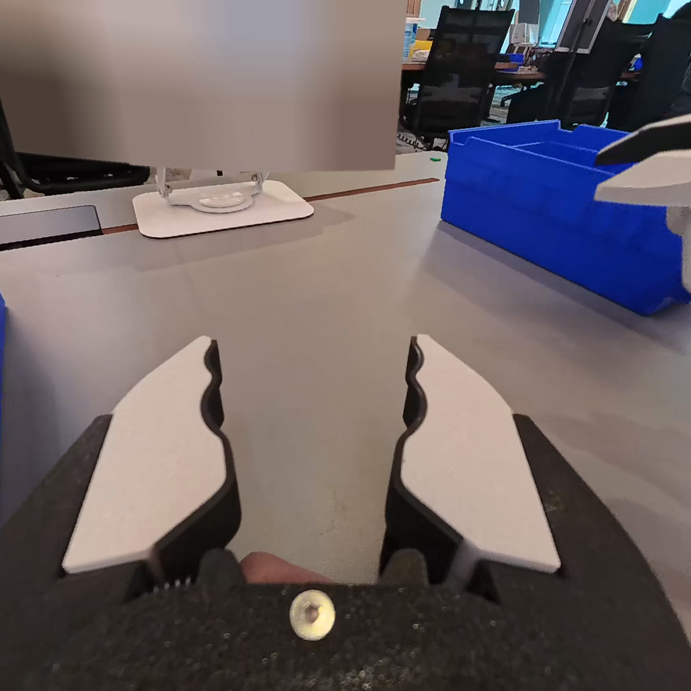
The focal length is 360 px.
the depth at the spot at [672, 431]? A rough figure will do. approximately 25 centimetres
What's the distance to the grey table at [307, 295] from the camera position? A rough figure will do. approximately 34 centimetres
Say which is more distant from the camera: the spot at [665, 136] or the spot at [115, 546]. the spot at [665, 136]
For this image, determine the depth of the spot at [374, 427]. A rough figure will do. approximately 23 centimetres
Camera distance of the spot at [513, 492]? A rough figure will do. approximately 7 centimetres
